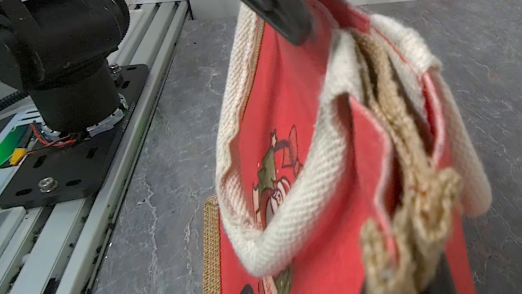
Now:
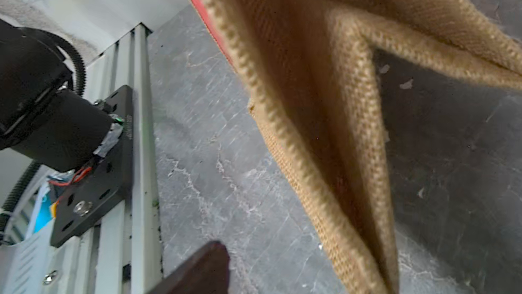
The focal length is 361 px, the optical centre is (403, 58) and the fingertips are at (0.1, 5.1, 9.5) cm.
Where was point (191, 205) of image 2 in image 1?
[143, 258]
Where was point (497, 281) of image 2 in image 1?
out of view
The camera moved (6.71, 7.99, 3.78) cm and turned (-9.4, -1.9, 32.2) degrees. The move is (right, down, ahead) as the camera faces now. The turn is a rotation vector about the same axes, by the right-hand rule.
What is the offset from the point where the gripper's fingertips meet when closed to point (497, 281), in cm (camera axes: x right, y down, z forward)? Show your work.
In image 1: out of view, so can't triangulate
Depth by eye ≈ 16.4 cm
Right of the camera ≈ 4.2 cm
Down from the camera ≈ 9.5 cm
Offset = (right, down, depth) - fingertips = (4.2, 9.5, 16.4) - (0.1, 5.1, 9.5) = (4.1, 4.4, 6.9) cm
Would closing now pinch that exact spot? no
